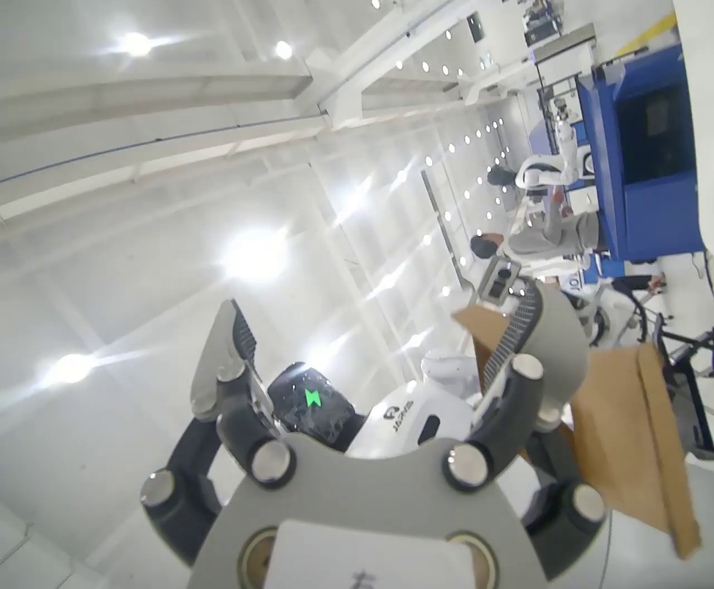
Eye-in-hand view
In this image, the depth of the spot at pixel (528,395) is roughly 8 cm.
Looking through the camera, the spot at pixel (134,424) is about 287 cm away.
Between the spot at pixel (532,28) and the spot at pixel (87,254), the greater distance from the camera belongs to the spot at pixel (532,28).
